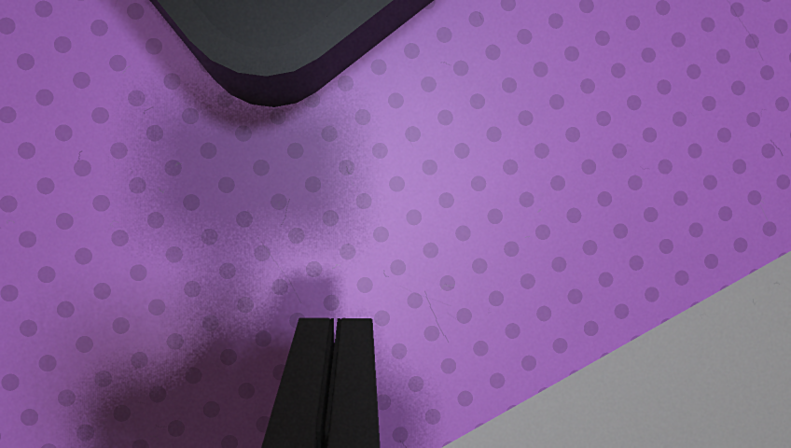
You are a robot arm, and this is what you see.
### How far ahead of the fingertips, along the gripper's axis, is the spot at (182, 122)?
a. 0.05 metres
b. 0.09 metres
b. 0.09 metres

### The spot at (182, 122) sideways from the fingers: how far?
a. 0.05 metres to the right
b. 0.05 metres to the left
b. 0.05 metres to the left

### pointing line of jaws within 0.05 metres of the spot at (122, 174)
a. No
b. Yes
a. No

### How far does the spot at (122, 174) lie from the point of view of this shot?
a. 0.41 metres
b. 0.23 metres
b. 0.23 metres

